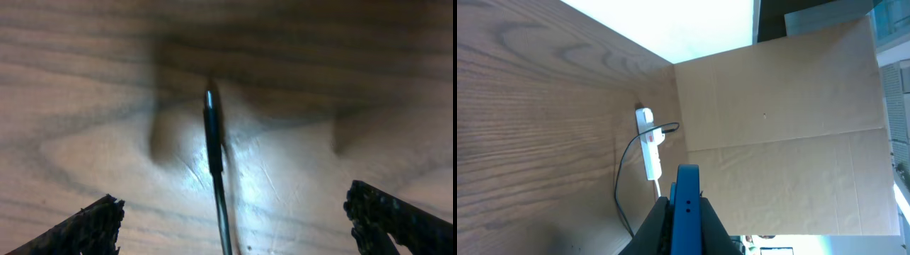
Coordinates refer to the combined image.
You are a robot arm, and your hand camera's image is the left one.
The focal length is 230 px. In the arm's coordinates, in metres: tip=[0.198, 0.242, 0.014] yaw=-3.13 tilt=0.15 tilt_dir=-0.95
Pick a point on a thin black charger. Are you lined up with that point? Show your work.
Thin black charger: pixel (214, 156)
Spot straight below the gripper: (229, 178)
Error right in the image ≈ -0.007 m
Error up in the image ≈ 0.014 m
Image right, in the arm's axes = (cos(yaw), sin(yaw)) = (cos(-3.13), sin(-3.13)) = (-1.000, -0.012)
Image up, in the arm's axes = (-sin(yaw), cos(yaw)) = (0.012, -1.000)
Move = error right × image right + error up × image up = -0.007 × (-1.000, -0.012) + 0.014 × (0.012, -1.000) = (0.007, -0.014) m
Goal = tip + move = (0.198, 0.242) + (0.007, -0.014) = (0.205, 0.228) m
Distance to move = √(0.007² + (-0.014)²) = 0.016 m
Lined up (within 0.02 m)? 0.016 < 0.02, so yes
